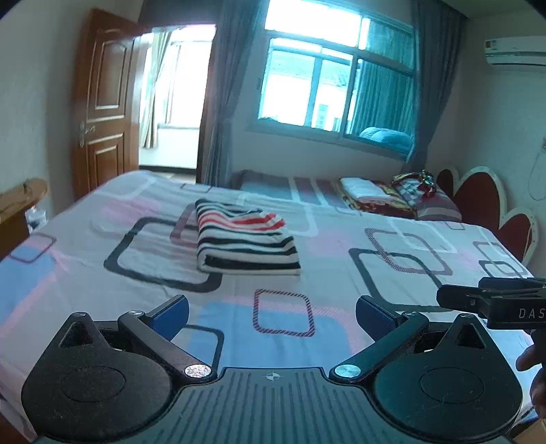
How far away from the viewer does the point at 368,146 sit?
2.290 meters

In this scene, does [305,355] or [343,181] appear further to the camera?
[343,181]

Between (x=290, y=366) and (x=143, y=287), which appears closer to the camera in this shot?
(x=290, y=366)

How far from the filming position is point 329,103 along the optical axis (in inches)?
86.43

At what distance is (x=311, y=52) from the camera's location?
76.31 inches

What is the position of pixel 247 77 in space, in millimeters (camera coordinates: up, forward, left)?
(1389, 1908, 234)

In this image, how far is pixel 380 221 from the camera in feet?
3.064

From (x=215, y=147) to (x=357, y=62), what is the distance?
1564 mm

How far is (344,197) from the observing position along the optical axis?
2041 mm

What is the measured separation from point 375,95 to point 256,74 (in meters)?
1.241

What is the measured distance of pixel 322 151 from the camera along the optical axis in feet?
7.498

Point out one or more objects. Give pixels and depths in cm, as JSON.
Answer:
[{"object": "patterned bed sheet", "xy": [341, 239], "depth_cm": 76.0}, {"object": "striped garment", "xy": [244, 239], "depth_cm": 56.8}]

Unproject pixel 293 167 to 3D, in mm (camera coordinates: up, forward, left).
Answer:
(647, 2320, -183)

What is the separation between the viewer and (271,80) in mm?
2047

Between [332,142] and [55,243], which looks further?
[332,142]

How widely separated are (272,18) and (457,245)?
2304 millimetres

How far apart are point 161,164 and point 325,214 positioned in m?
3.250

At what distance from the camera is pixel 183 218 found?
67.5cm
